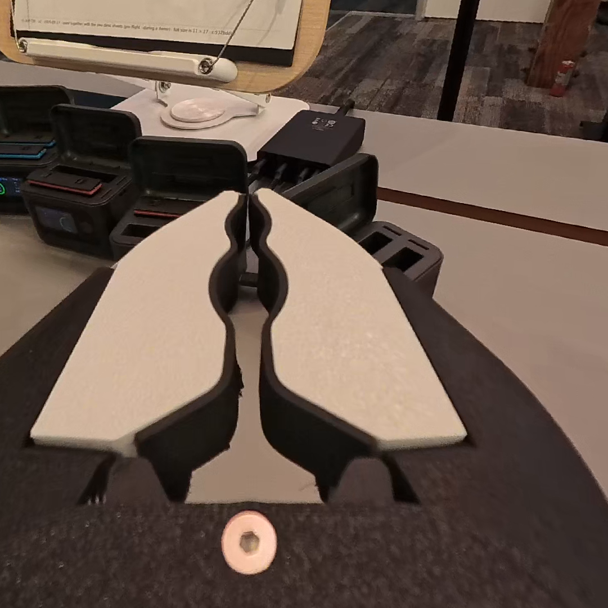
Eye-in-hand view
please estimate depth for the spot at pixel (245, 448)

22.7 centimetres

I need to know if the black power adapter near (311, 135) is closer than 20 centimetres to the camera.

No

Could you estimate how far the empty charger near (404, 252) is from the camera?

25.6 centimetres

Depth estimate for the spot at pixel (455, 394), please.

7.7 centimetres

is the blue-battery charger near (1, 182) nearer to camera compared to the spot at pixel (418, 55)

Yes

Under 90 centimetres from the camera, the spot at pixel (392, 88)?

No

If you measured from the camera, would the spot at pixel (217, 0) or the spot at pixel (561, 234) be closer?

The spot at pixel (217, 0)

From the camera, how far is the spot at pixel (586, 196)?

38.5 centimetres

